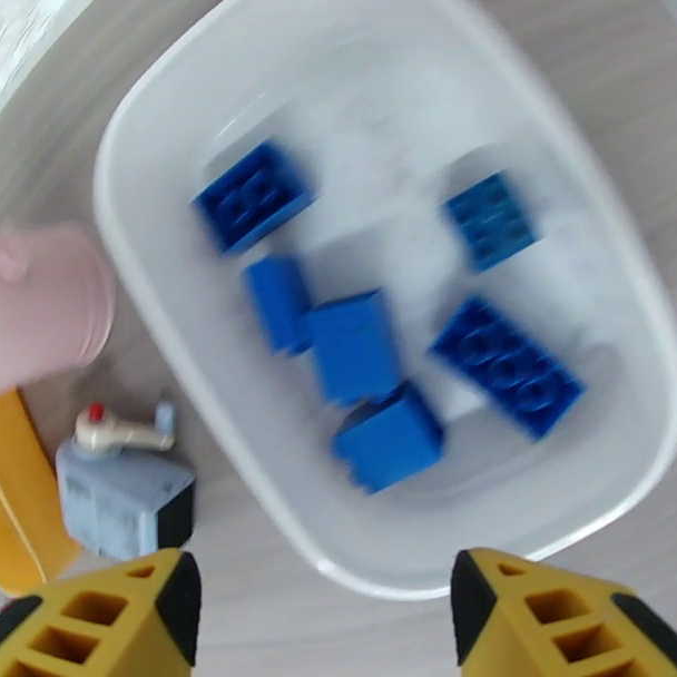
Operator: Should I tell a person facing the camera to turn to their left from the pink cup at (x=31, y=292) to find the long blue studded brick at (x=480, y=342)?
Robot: yes
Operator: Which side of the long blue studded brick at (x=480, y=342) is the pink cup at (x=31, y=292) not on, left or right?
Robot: right
